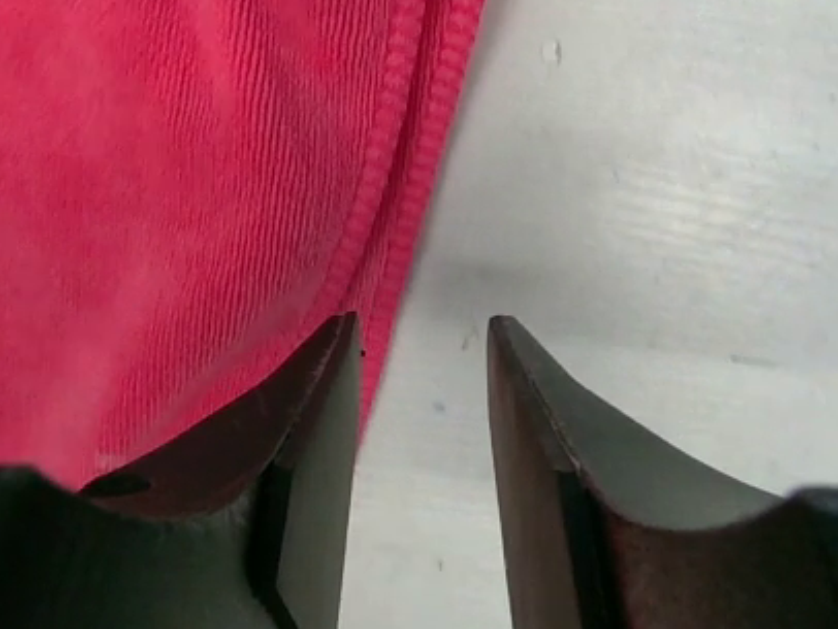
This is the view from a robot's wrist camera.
Along the tool axis, the pink towel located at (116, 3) sits beyond the tool tip by 5.3 centimeters.
The side of the gripper that the pink towel is on is the left.
